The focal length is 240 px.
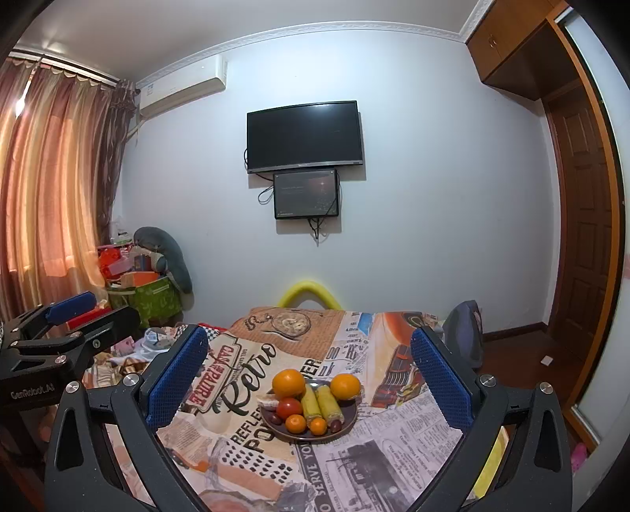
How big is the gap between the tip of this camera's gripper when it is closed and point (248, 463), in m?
0.35

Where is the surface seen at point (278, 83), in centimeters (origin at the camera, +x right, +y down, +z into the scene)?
(-20.5, -124.6, 137.1)

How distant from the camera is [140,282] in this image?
132.3cm

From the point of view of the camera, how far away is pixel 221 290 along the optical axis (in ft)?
5.49

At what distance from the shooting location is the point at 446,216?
1371 mm

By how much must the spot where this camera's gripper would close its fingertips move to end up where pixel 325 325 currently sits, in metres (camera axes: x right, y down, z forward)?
(0.056, 0.176, 0.658)

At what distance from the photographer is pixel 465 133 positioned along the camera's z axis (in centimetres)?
124.5

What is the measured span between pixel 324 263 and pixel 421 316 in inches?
32.80

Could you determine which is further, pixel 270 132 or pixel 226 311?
pixel 226 311

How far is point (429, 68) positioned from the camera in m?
1.18

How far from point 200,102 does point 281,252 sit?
1.36 metres

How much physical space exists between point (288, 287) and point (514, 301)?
175.5cm

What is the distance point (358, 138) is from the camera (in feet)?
4.32

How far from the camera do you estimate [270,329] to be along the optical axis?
739 mm

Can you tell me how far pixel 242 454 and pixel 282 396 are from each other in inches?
5.76

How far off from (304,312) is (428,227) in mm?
1026

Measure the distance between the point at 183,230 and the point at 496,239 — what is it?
89.63 inches

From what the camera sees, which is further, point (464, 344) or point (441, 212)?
point (441, 212)

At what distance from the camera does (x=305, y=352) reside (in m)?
0.66

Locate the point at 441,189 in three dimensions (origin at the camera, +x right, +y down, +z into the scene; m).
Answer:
(0.857, -0.460, 1.347)

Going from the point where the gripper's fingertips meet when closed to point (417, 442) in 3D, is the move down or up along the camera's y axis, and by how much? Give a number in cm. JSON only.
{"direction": "down", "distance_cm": 28.4}

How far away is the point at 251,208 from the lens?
1.55 meters

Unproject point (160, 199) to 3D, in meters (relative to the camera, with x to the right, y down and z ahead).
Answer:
(-1.171, -0.488, 1.637)

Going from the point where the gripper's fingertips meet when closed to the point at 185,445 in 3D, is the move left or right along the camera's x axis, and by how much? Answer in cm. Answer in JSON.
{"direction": "left", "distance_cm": 21.6}

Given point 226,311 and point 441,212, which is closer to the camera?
point 441,212
